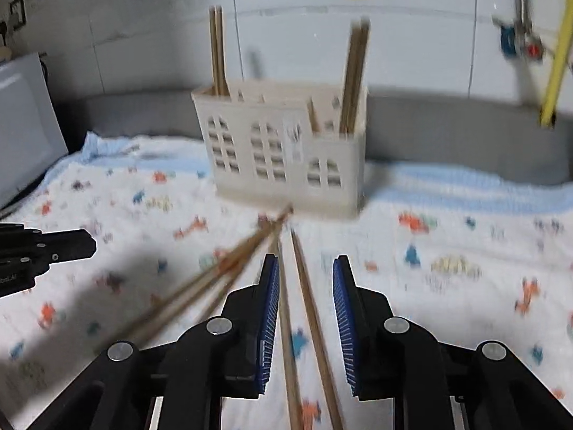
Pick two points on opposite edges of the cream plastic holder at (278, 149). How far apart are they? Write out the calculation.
Physical size ≈ 14.8 cm
Edges: (273, 206), (280, 82)
Size in pixels = √((280 − 273)² + (206 − 82)²) = 124 px
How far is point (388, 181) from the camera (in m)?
0.431
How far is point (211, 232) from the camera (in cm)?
37.2
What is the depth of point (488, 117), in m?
0.379
